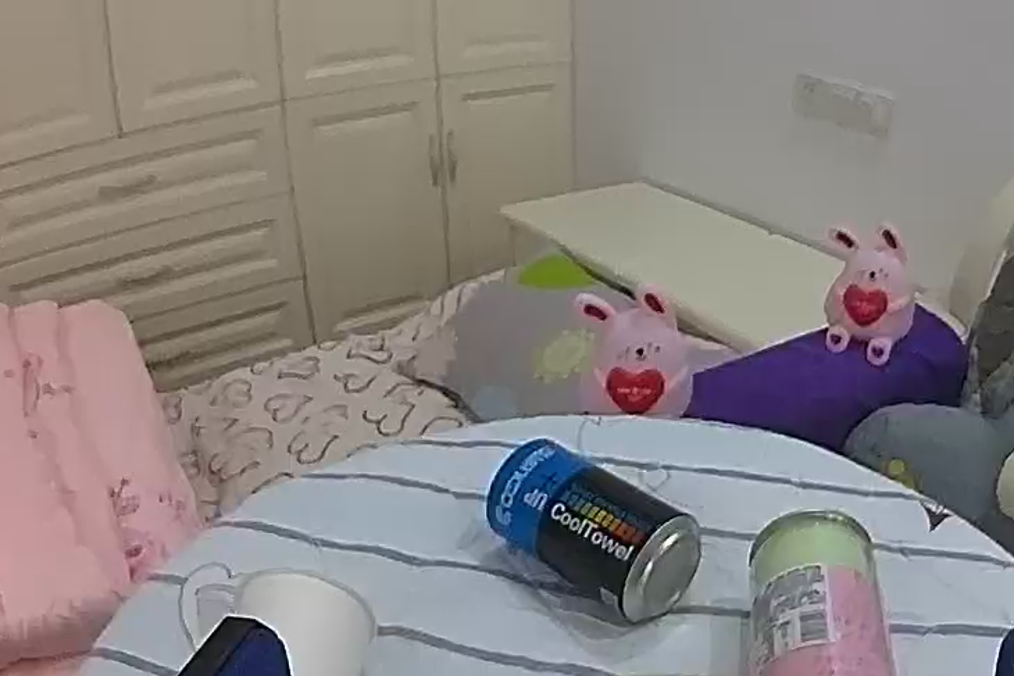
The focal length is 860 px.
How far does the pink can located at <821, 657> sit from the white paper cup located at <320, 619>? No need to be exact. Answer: 23 centimetres
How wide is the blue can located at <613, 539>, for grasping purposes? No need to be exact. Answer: 6 centimetres
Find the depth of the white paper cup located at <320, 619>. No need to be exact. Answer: 37 centimetres
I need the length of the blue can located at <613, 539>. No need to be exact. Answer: 12 centimetres
